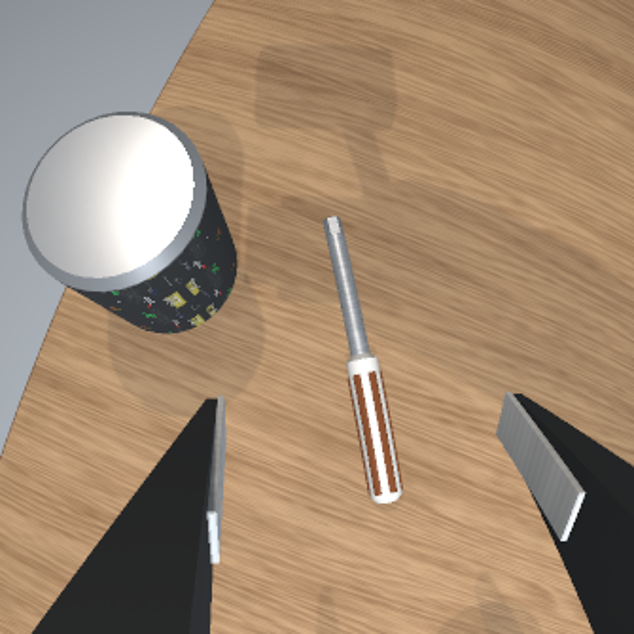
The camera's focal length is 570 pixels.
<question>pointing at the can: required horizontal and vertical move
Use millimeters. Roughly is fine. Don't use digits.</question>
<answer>Sixty-nine millimetres to the left / twenty-five millimetres up</answer>
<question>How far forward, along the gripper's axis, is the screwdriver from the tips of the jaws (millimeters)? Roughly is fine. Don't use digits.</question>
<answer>One hundred thirty-seven millimetres</answer>
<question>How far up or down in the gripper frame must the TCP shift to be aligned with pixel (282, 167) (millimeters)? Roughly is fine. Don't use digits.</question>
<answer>Twenty-eight millimetres up</answer>
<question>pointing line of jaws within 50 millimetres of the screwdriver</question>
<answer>No</answer>
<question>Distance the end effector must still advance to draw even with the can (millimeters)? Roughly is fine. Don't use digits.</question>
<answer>Ninety-two millimetres</answer>
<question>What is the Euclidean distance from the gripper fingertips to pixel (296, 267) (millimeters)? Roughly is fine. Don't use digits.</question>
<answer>One hundred eighty-eight millimetres</answer>
